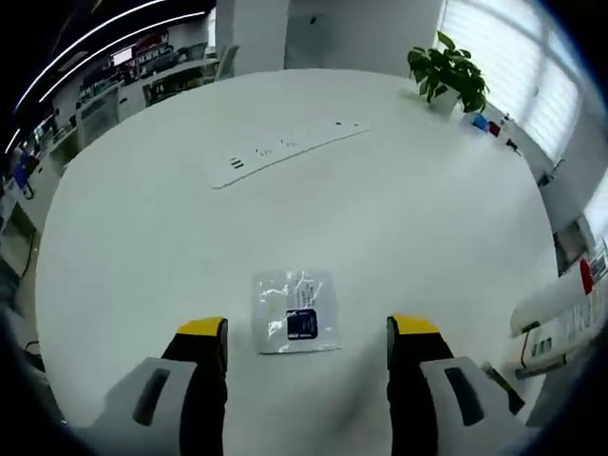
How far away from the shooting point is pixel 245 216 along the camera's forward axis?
7.41 inches

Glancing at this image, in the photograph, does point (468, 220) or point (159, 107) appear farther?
point (159, 107)

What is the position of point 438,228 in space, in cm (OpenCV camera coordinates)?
(15.3, 0.1, 20.0)

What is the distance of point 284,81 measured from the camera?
1.703ft

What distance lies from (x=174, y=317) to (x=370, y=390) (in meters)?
0.160

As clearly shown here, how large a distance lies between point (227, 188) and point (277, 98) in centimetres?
32.4

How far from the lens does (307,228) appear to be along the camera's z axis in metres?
0.185

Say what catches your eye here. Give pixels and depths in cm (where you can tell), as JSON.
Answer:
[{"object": "white round table", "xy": [427, 209], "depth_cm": 21.7}, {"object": "potted plant", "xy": [448, 76]}, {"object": "flat clear packet", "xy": [296, 312]}, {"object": "long white power strip", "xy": [285, 149], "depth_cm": 26.0}]

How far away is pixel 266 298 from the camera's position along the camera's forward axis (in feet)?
0.471

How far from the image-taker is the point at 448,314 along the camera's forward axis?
140 mm

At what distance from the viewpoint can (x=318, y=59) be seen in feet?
6.979

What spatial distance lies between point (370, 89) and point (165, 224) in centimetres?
71.4

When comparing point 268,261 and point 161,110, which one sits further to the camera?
point 161,110

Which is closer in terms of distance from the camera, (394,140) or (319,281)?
(319,281)

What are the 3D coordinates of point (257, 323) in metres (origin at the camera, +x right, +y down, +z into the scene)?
(-0.037, 0.070, 0.132)

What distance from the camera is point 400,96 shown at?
1.884 ft

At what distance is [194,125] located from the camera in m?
0.305

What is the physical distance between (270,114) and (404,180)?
0.269m
